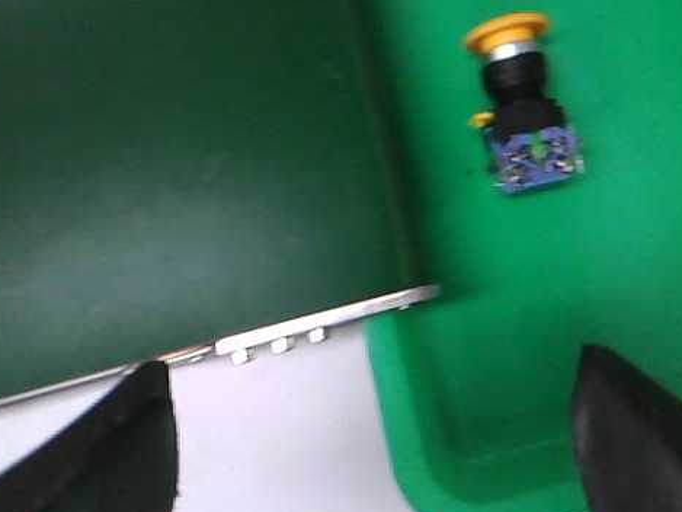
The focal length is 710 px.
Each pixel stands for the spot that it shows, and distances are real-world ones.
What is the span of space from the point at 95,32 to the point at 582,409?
232mm

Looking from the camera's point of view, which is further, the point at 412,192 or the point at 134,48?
the point at 412,192

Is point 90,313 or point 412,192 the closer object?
point 90,313

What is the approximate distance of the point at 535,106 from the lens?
300mm

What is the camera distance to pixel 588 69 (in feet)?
1.088

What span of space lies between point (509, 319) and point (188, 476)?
0.155 meters

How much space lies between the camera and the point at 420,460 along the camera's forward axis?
0.286 metres

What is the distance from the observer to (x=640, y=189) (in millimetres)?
323

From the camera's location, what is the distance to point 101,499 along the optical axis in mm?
88

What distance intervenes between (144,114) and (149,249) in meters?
0.051

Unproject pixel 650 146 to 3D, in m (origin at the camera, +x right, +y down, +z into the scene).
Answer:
(0.143, -0.051, 0.325)

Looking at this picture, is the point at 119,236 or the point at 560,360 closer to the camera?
the point at 119,236

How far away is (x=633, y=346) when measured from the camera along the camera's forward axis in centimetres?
31.4

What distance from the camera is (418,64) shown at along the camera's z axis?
1.095ft

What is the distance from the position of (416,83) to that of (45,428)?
0.741ft

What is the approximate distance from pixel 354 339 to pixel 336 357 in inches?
0.43

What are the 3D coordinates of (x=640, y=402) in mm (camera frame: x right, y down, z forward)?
(39, 19, 93)

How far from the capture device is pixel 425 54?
33.4cm

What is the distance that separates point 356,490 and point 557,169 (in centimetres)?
16.2

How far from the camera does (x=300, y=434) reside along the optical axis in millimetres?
319

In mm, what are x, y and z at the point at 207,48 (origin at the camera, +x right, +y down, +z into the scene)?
(-50, -78, 269)
